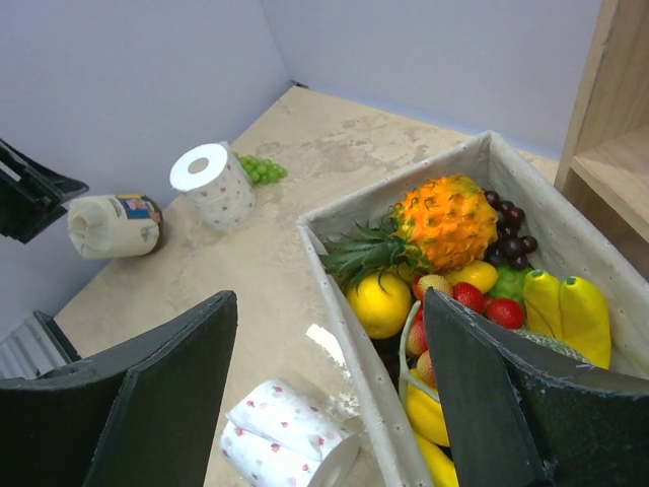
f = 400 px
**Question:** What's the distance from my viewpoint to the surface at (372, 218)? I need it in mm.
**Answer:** I'd estimate 480 mm.

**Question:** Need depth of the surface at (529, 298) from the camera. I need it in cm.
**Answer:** It's 37.1 cm away.

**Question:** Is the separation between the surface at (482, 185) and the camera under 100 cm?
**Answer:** Yes.

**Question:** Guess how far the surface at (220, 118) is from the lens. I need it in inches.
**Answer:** I'd say 34.3 in.

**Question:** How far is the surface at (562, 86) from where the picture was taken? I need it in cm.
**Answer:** Roughly 54.4 cm from the viewpoint.

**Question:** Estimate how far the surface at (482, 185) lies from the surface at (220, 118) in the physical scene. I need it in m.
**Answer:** approx 0.613 m

